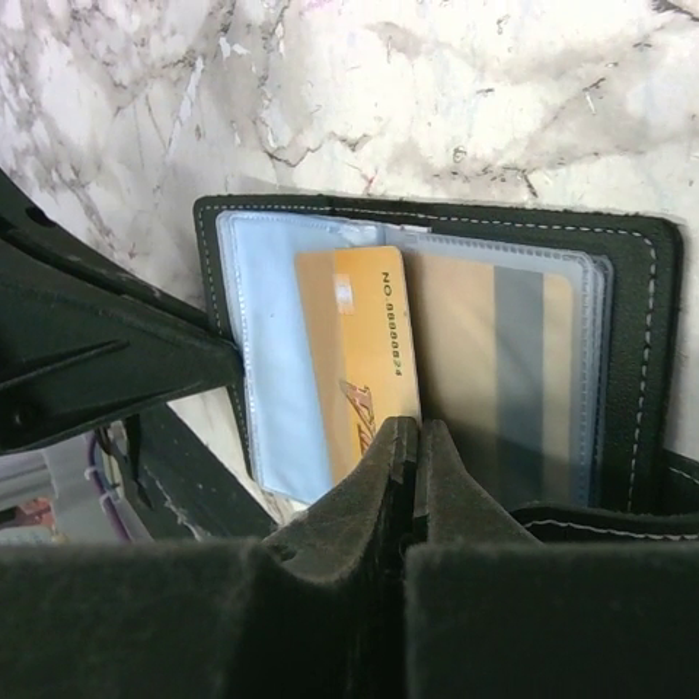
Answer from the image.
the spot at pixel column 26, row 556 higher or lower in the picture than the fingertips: lower
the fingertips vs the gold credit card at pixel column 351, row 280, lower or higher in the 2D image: lower
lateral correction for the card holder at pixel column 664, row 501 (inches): right 1.8
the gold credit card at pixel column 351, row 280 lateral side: left
